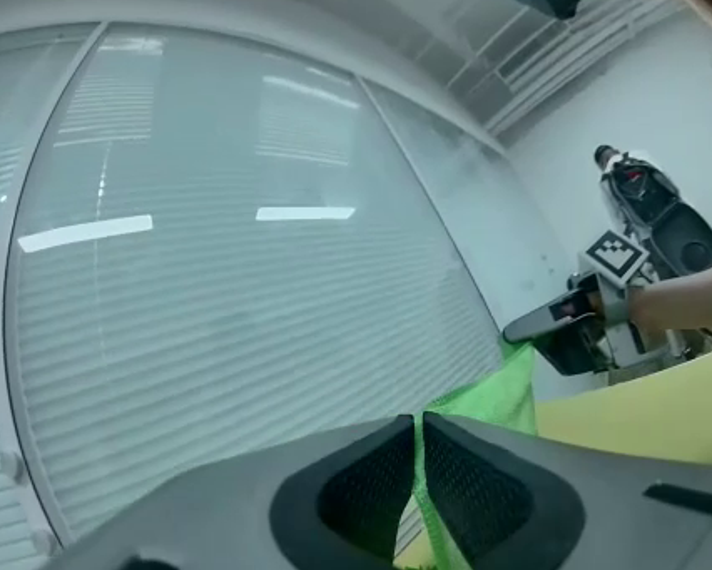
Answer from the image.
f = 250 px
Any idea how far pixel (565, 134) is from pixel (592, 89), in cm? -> 64.8 centimeters.
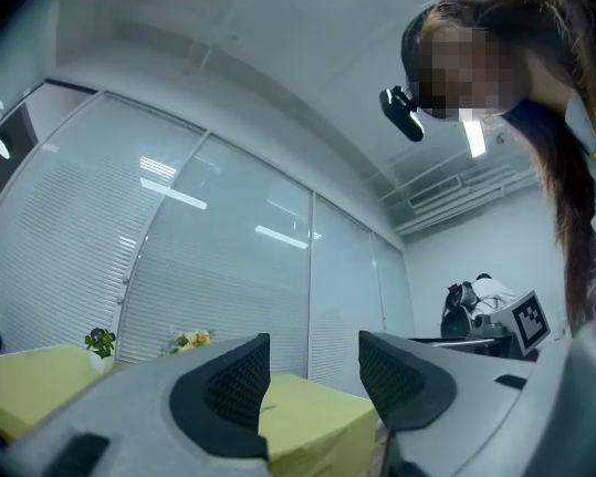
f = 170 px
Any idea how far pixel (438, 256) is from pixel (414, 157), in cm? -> 167.3 centimeters.
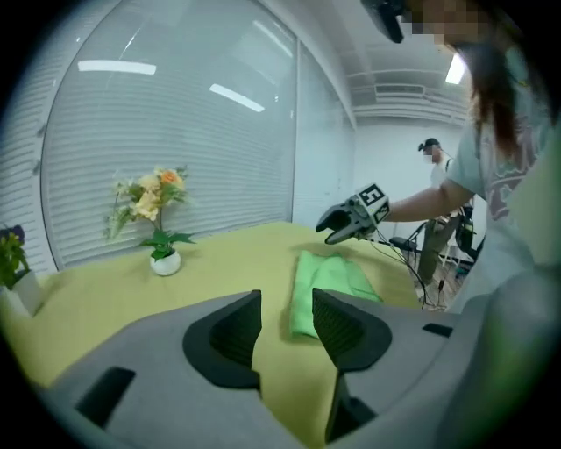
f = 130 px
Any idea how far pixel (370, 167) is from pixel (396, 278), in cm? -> 277.3 centimeters.
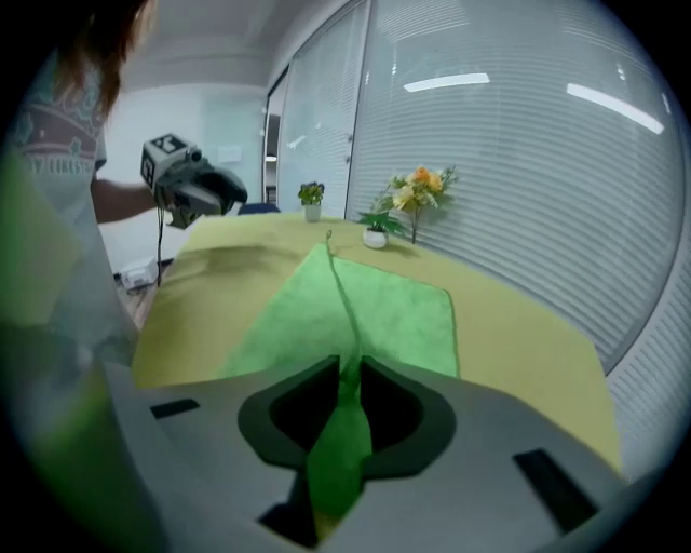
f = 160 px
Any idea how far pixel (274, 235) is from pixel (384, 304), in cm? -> 35.1 centimeters.
